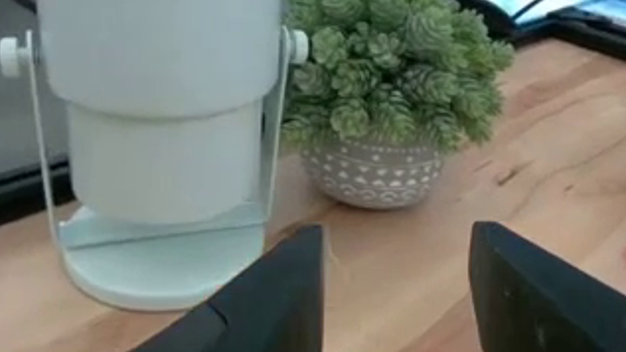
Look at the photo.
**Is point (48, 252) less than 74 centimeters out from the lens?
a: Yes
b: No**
a: Yes

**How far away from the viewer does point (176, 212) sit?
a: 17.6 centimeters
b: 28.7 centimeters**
b: 28.7 centimeters

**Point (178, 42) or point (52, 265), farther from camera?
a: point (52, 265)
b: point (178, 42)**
a: point (52, 265)

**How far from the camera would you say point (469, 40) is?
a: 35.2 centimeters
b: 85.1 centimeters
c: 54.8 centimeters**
a: 35.2 centimeters

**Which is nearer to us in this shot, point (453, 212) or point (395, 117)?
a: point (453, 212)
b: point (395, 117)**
b: point (395, 117)

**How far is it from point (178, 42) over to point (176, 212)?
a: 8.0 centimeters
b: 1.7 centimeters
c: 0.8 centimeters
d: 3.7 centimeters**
a: 8.0 centimeters

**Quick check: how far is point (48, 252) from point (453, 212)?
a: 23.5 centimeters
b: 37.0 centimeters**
a: 23.5 centimeters

